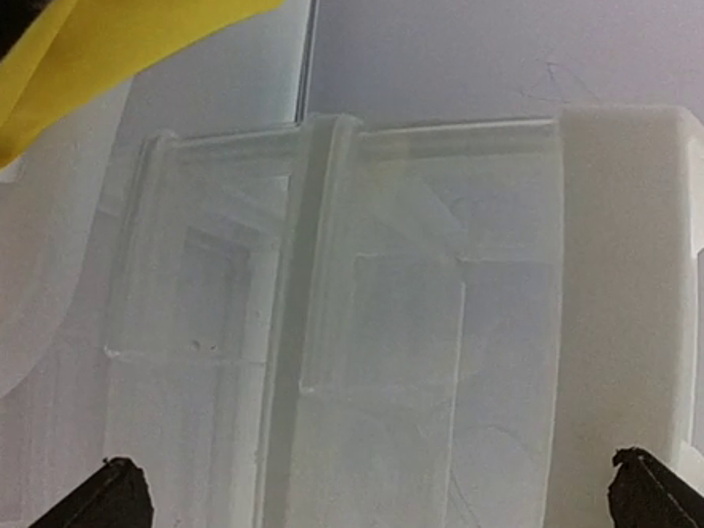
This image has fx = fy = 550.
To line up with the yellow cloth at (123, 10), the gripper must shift left.
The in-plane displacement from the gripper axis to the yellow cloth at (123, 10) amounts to 4.7 centimetres to the left and 8.3 centimetres up.
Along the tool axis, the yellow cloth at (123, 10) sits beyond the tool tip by 3.7 centimetres.
